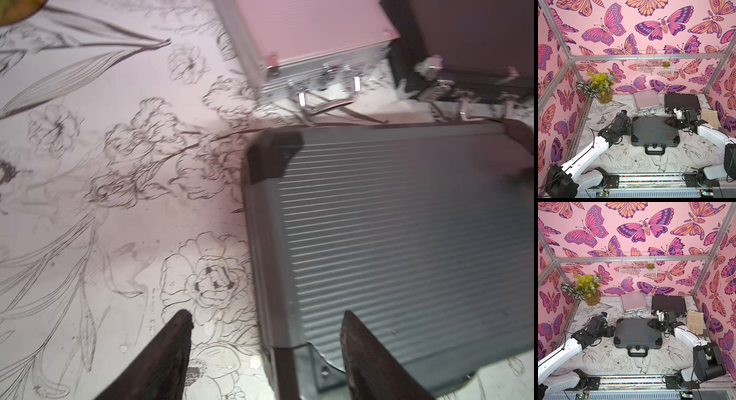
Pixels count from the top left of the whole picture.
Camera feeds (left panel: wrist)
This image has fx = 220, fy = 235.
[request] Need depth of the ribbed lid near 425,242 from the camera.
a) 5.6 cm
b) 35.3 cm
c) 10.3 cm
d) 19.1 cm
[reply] d
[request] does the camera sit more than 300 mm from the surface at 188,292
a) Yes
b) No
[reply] b
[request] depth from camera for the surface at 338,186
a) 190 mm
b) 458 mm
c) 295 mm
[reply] a
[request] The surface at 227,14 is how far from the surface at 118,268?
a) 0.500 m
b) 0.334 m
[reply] b
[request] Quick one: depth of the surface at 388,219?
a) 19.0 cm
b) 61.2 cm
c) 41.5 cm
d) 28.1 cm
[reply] a
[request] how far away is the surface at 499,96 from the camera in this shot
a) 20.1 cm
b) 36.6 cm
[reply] b
